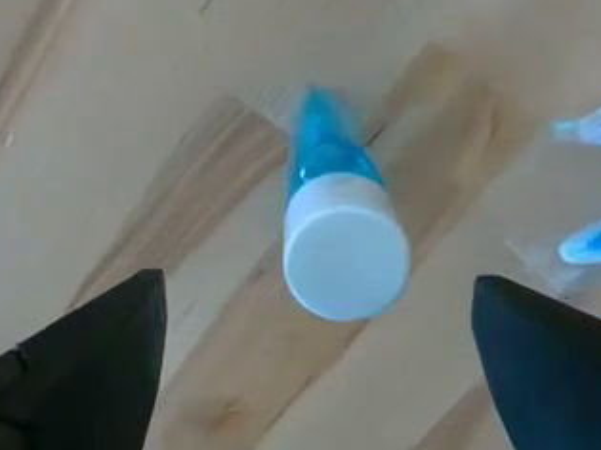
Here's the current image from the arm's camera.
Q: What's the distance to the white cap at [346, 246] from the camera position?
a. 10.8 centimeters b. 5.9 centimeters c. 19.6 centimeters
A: a
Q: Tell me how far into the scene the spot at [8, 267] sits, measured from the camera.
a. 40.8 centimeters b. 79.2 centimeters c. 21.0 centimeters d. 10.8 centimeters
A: c
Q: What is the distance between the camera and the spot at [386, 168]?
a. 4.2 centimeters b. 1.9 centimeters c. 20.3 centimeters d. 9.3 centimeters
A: c
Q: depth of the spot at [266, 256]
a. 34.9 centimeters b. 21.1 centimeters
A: b
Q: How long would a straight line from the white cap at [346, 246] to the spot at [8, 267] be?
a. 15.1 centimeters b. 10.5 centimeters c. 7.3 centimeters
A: a
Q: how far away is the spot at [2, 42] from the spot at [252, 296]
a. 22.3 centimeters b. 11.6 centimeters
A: b
